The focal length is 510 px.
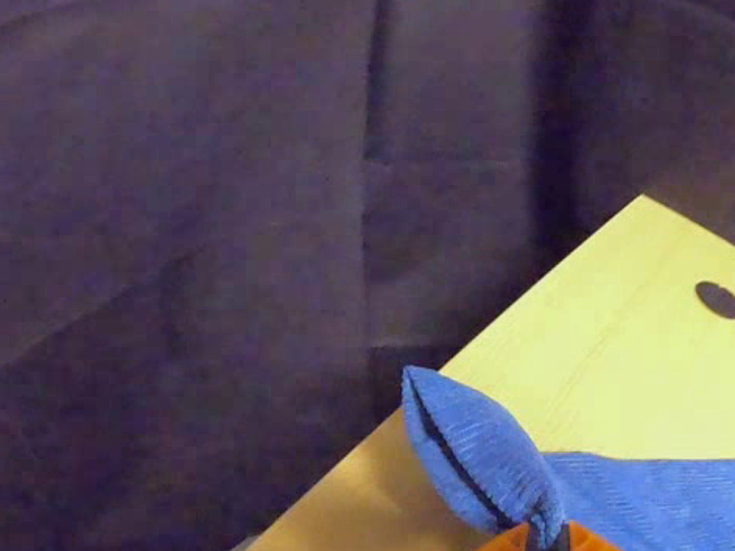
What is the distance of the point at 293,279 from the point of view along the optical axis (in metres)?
0.669

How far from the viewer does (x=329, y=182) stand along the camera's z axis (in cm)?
62.0

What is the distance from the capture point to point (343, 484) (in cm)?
24.2

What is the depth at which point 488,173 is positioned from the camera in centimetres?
63.9

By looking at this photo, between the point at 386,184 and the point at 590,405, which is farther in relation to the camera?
the point at 386,184

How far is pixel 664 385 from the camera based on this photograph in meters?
0.288

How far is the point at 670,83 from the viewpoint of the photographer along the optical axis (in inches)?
16.24

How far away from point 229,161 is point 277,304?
0.246m

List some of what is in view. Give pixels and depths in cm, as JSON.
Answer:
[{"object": "blue sleeve", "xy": [481, 458], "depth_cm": 16.2}, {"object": "pale wooden table", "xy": [640, 364], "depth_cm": 30.4}]

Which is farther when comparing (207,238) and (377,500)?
(207,238)

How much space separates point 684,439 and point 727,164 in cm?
35.1

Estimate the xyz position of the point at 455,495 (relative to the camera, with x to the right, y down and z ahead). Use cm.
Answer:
(2.7, 8.8, 15.8)

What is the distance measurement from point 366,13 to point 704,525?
2.036 feet

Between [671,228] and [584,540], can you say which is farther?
[671,228]

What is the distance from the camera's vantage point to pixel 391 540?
0.703ft

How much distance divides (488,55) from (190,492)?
81.7cm

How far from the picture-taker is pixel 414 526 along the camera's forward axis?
220mm

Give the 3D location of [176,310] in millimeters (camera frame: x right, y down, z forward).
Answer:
(-238, 37, 583)
